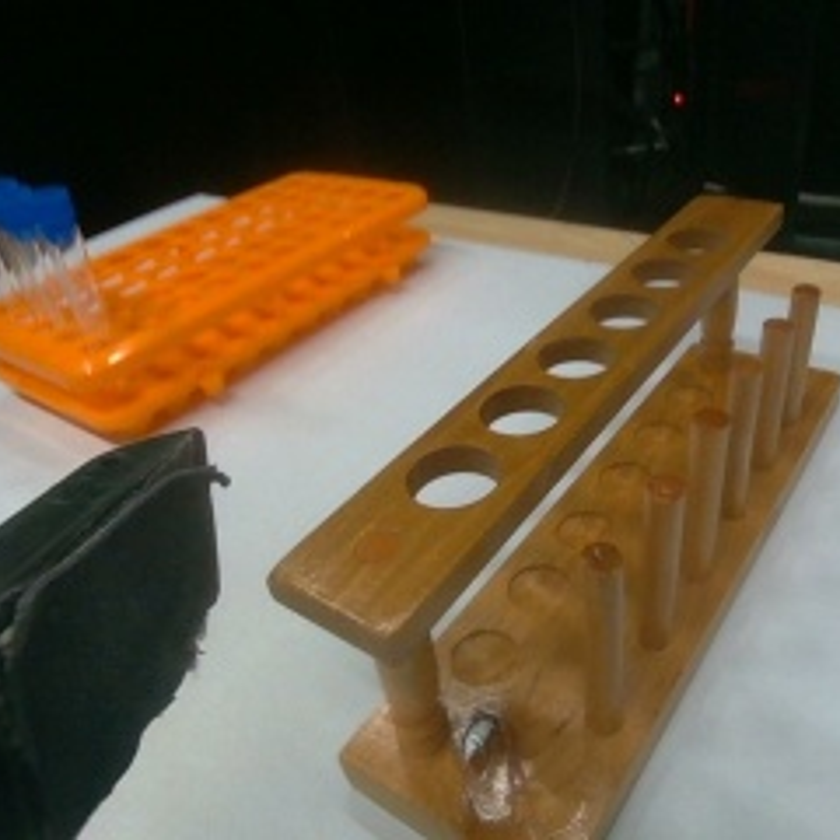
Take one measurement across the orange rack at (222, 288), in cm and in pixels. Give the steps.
Physical size ≈ 24.3 cm
Opposite edges: (17, 390), (422, 207)
Size in the image = sqrt((422 - 17)^2 + (390 - 207)^2) = 444 px
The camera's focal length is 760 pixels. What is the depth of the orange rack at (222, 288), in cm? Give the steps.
Depth = focal length * physical size / size in the image = 760 * 24.3 / 444 = 41.6 cm
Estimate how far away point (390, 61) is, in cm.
157.2
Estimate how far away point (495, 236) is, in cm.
58.2
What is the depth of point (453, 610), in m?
0.26
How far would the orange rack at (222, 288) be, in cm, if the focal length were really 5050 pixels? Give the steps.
Depth = focal length * physical size / size in the image = 5050 * 24.3 / 444 = 276.4 cm
